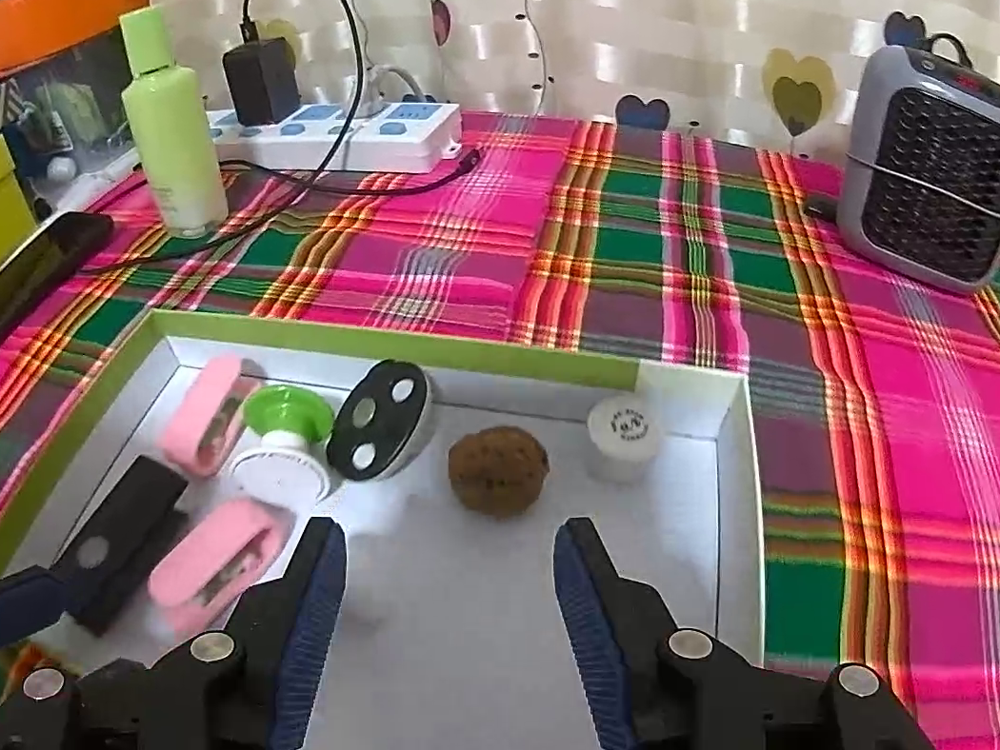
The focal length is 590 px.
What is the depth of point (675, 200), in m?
0.33
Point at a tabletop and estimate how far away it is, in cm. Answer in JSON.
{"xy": [926, 415], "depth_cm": 19.8}
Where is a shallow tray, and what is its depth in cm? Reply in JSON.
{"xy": [740, 501], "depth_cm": 16.2}
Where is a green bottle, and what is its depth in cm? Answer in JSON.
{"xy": [169, 129], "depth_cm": 29.5}
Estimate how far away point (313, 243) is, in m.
0.31
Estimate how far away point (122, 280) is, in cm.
32.1
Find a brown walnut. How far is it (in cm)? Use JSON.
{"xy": [499, 469], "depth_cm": 17.6}
